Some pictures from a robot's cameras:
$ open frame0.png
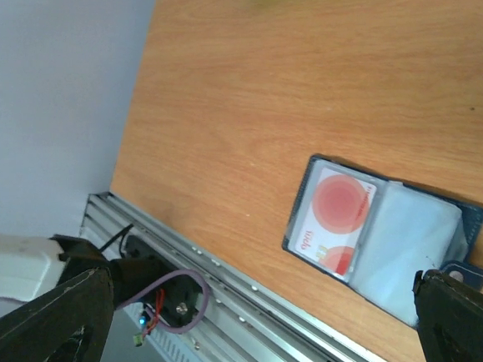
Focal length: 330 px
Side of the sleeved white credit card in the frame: right.
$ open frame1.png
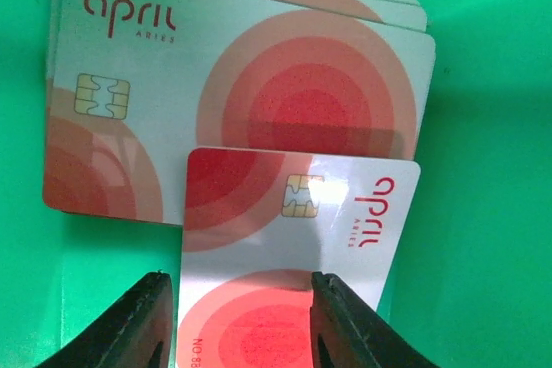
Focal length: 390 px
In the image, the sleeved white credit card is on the left.
